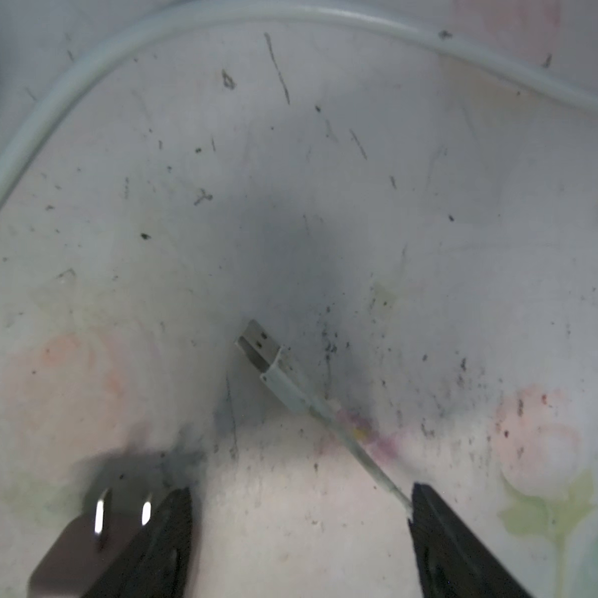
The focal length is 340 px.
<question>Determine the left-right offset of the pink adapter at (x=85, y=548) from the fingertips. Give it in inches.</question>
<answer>2.4 in to the left</answer>
